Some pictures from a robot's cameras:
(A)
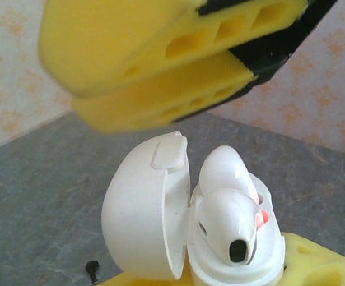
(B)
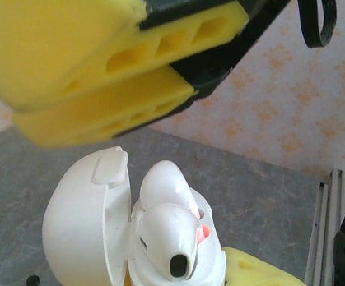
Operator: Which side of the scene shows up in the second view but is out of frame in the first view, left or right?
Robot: right
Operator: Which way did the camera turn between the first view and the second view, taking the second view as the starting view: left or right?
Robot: left
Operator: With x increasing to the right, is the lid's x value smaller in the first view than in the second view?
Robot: no
